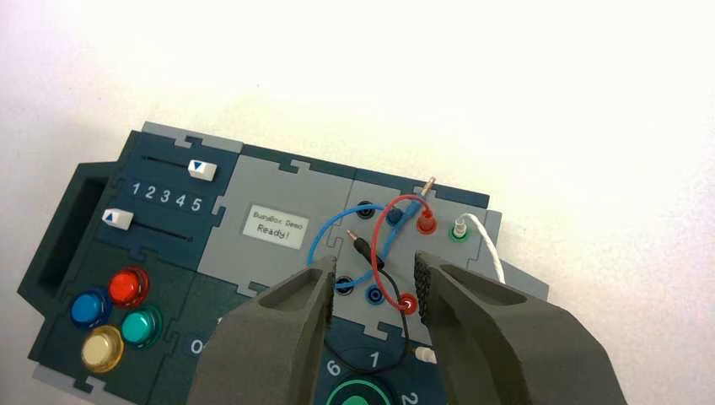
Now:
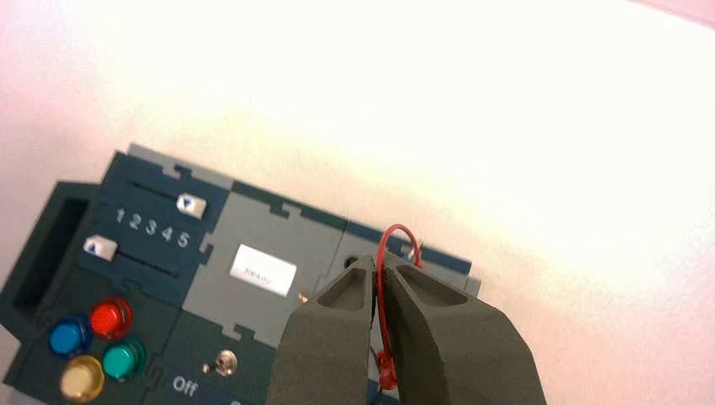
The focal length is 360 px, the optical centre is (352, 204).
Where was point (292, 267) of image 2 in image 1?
[305, 220]
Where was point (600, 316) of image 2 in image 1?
[642, 260]
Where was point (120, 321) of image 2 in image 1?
[138, 288]
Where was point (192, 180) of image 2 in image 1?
[203, 148]
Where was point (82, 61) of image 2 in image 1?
[103, 72]
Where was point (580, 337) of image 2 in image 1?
[622, 285]
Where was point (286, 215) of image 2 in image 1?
[295, 170]
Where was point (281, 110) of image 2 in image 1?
[288, 92]
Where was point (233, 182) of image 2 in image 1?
[243, 146]
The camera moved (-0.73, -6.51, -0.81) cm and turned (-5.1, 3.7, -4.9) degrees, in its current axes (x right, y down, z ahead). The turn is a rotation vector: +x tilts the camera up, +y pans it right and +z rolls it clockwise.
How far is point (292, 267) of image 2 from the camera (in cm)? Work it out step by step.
Same point in image 1: (305, 220)
Lens distortion: small
Corrected for the turn = (305, 220) rotated by (5.1, -3.7, 4.9) degrees = (281, 183)
Shift in y = 183 − 267 = -84 px
Pixels from centre = 183 − 204 = -21 px
Depth = (focal length × move down − pixels from centre × move ahead) ÷ shift = (360 × (-6.51) − (-21) × (-0.81)) ÷ (-84) = (-2343.6 − 17.01) ÷ (-84) = -2360.61 ÷ (-84) = 28.1 cm
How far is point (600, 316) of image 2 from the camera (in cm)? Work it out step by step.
Same point in image 1: (642, 260)
Lens distortion: small
Corrected for the turn = (642, 260) rotated by (5.1, -3.7, 4.9) degrees = (598, 248)
Shift in y = 248 − 316 = -68 px
Pixels from centre = 248 − 204 = 44 px
Depth = (focal length × move down − pixels from centre × move ahead) ÷ shift = (360 × (-6.51) − 44 × (-0.81)) ÷ (-68) = (-2343.6 − (-35.64)) ÷ (-68) = -2307.96 ÷ (-68) = 33.9 cm
